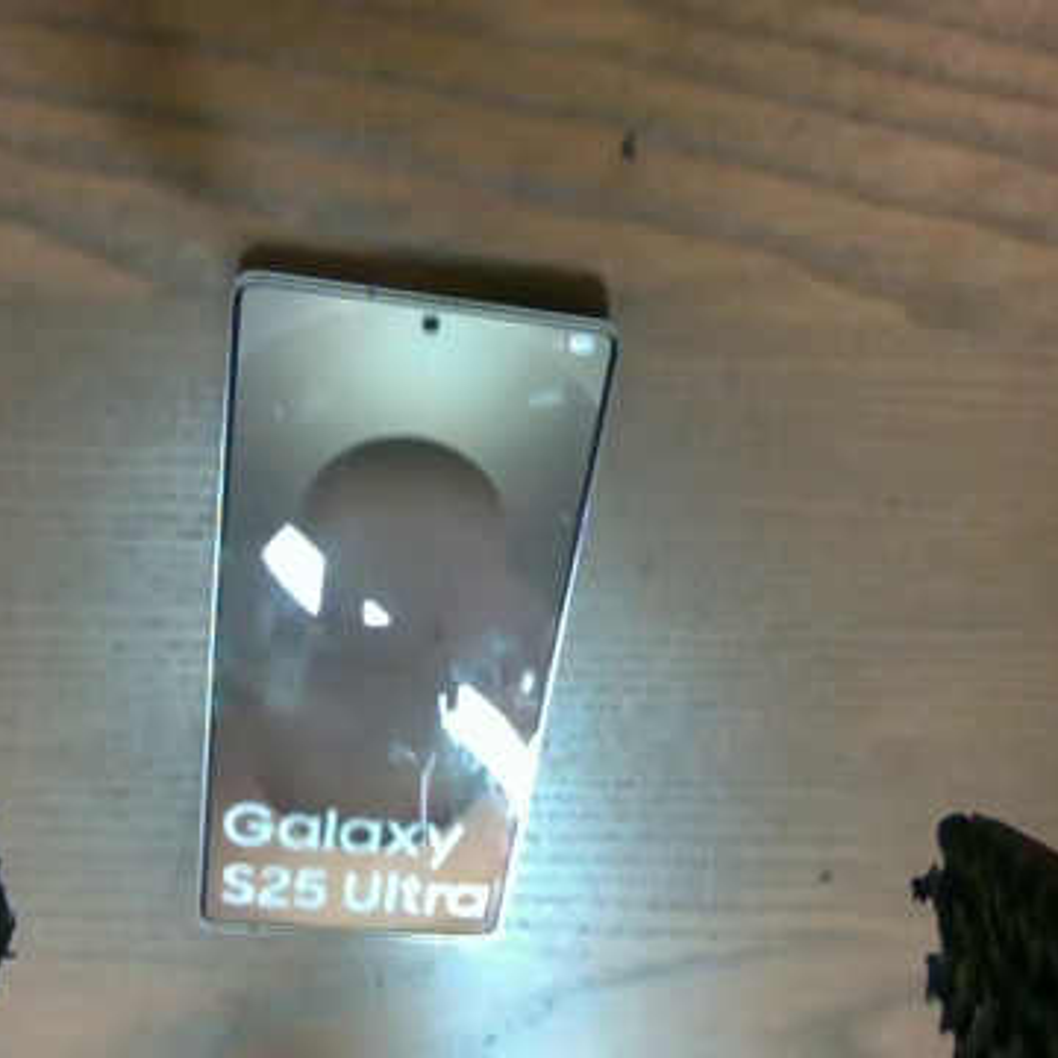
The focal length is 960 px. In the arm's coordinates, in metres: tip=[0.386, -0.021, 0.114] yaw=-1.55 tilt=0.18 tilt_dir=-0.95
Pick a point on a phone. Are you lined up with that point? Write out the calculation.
Phone: pixel (412, 398)
Spot straight below the gripper: (404, 498)
Error right in the image ≈ 0.001 m
Error up in the image ≈ 0.022 m
Image right, in the arm's axes = (cos(yaw), sin(yaw)) = (cos(-1.55), sin(-1.55)) = (0.021, -1.000)
Image up, in the arm's axes = (-sin(yaw), cos(yaw)) = (1.000, 0.021)
Move = error right × image right + error up × image up = 0.001 × (0.021, -1.000) + 0.022 × (1.000, 0.021) = (0.022, -0.001) m
Target = tip + move = (0.386, -0.021) + (0.022, -0.001) = (0.408, -0.022) m
Distance to move = √(0.022² + (-0.001)²) = 0.022 m
Lined up (within 0.02 m)? 0.022 ≥ 0.02, so no
